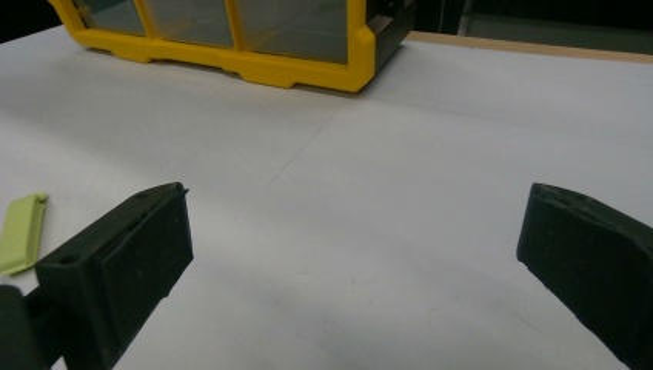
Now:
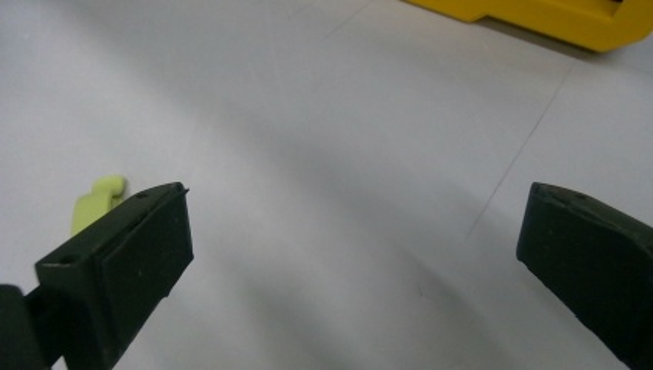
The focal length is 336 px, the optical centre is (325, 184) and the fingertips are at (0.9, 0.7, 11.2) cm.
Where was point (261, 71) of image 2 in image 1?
[150, 128]
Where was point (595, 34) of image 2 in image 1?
[345, 82]
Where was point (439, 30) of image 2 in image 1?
[270, 94]
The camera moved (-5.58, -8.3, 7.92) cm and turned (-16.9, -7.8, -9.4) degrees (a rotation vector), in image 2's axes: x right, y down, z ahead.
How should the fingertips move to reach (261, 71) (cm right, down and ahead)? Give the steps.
In image 1: (150, 128)
Lens distortion: small
Corrected for the turn = (150, 128) rotated by (16.9, 7.8, 9.4) degrees = (209, -2)
Disparity in y = -2 - 71 = -73 px
Pixels from centre = -2 - 184 = -186 px
Depth = (focal length * move down - pixels from centre * move ahead) / disparity = (336 * (-8.3) - (-186) * 7.92) / (-73) = (-2788.8 - (-1473.12)) / (-73) = -1315.68 / (-73) = 18.0 cm
Right of the camera = (x - centre x) * depth / focal length = (261 - 325) * 18.0 / 336 = -3.4 cm
Down from the camera = (y - centre y) * depth / focal length = (71 - 184) * 18.0 / 336 = -6.1 cm
From the fingertips = (right, down, depth) - fingertips = (-3.4, -6.1, 18.0) - (0.9, 0.7, 11.2) = (-4.3, -6.8, 6.8) cm
Would the fingertips close on that exact spot? no
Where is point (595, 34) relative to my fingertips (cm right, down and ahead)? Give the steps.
In image 1: (345, 82)
Lens distortion: small
Corrected for the turn = (345, 82) rotated by (16.9, 7.8, 9.4) degrees = (427, -35)
Disparity in x = 427 - 595 = -168 px
Pixels from centre = 427 - 325 = 102 px
Depth = (focal length * move right - pixels from centre * move ahead) / disparity = (336 * (-5.58) - 102 * 7.92) / (-168) = (-1874.88 - 807.84) / (-168) = -2682.72 / (-168) = 16.0 cm
Right of the camera: about 13.0 cm
Down from the camera: about -7.2 cm
From the fingertips = (right, down, depth) - fingertips = (13.0, -7.2, 16.0) - (0.9, 0.7, 11.2) = (12.1, -7.9, 4.8) cm
Would the fingertips close on that exact spot? no
